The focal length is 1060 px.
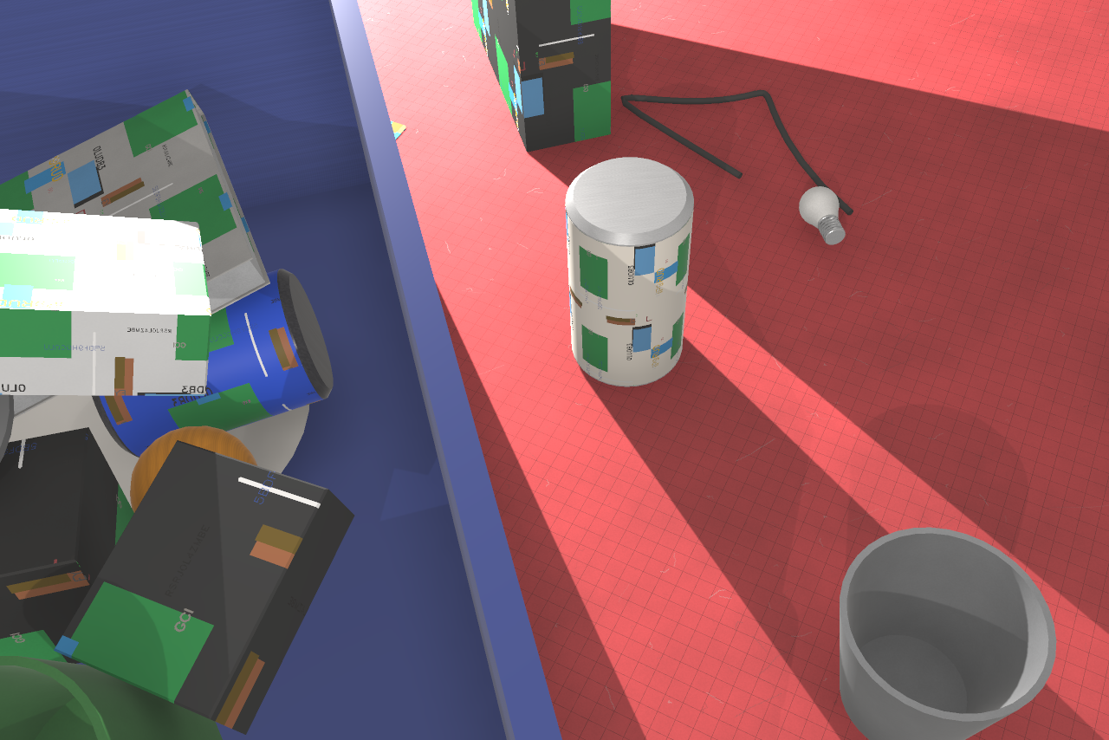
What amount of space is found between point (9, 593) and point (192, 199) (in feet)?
0.768

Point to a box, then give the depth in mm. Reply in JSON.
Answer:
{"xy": [209, 584], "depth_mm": 376}

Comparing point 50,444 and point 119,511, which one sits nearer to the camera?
point 50,444

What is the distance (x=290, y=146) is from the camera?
0.696 m

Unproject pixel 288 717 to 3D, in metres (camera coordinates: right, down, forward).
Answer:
(-0.126, 0.164, 0.499)

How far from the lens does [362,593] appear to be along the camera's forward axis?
1.765ft

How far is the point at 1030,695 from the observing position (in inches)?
16.32

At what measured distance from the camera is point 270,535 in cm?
38.0

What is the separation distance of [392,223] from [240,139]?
336mm

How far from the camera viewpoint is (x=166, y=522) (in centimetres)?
39.3

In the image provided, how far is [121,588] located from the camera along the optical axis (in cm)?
38.3

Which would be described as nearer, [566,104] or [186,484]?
[186,484]

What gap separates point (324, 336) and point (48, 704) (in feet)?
0.948

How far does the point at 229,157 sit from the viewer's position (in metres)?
0.690

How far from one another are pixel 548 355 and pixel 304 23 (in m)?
0.246

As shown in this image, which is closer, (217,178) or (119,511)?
(119,511)

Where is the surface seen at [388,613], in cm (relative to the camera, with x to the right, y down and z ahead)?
(-8.3, 12.2, 53.0)

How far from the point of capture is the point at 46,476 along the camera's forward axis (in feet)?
1.414
